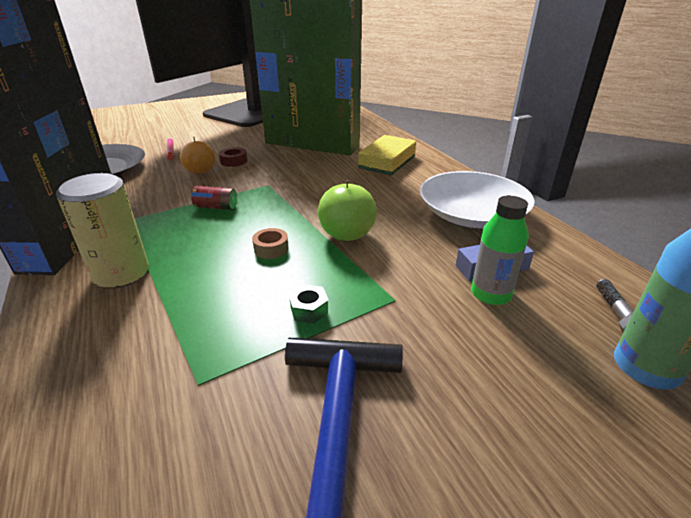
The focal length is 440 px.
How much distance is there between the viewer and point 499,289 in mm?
489

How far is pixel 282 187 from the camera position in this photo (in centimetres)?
75.6

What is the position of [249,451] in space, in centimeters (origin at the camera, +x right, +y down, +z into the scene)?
(-7.8, 15.5, 35.4)

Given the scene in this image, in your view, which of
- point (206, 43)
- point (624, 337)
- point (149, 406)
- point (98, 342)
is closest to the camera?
point (149, 406)

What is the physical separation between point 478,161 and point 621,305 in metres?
2.36

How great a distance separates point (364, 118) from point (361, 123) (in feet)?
0.14

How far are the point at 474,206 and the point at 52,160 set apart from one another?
0.58m

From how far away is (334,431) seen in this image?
13.41 inches

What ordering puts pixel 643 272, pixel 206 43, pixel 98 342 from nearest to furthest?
1. pixel 98 342
2. pixel 643 272
3. pixel 206 43

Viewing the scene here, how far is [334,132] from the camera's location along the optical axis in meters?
0.86

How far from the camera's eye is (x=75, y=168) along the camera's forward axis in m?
0.58

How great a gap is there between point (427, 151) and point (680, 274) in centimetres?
59.9

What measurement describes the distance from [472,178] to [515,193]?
0.08 meters

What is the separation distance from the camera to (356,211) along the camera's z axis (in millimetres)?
565

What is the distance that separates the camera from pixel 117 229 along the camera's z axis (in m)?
0.49

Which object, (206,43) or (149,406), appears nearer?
(149,406)

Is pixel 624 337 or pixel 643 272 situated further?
pixel 643 272

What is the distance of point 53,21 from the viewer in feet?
1.77

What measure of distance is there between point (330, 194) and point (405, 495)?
0.37 metres

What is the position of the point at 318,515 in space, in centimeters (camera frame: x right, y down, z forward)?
(-1.8, 16.9, 28.9)

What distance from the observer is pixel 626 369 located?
1.370ft

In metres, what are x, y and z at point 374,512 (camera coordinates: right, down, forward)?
(0.021, 0.182, 0.315)

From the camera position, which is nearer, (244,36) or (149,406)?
(149,406)
